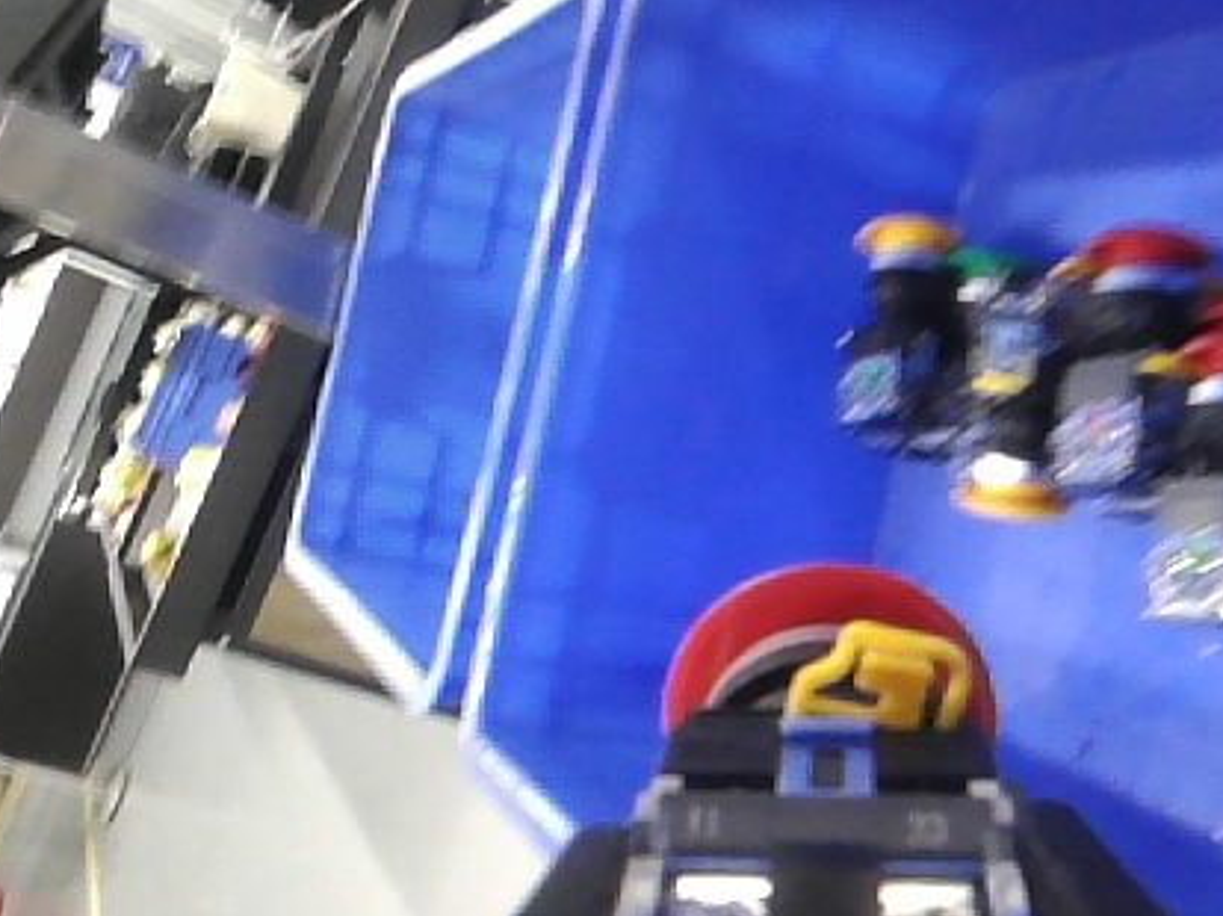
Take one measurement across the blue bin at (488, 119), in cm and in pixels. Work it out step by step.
Physical span ≈ 32.3 cm
Edge pixels: (368, 654), (512, 14)
Apparent span = √((512 - 368)² + (654 - 14)²) = 656 px
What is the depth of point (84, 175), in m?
0.92
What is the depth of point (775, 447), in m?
0.59
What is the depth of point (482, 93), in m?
0.86
